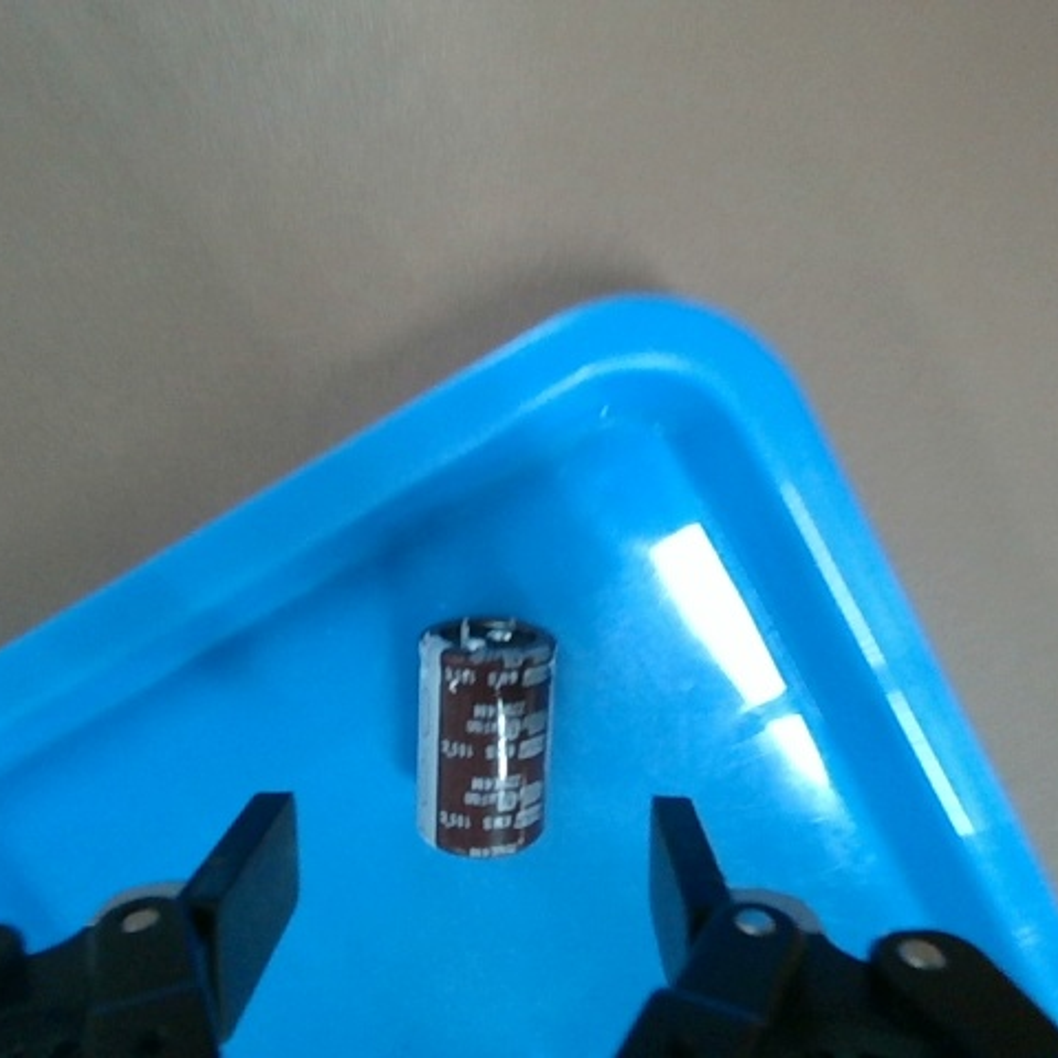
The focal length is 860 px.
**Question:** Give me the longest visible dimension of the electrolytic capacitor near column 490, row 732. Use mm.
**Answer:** 52mm

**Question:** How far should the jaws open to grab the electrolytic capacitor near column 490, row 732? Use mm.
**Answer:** 28mm

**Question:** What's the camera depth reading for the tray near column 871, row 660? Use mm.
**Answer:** 177mm

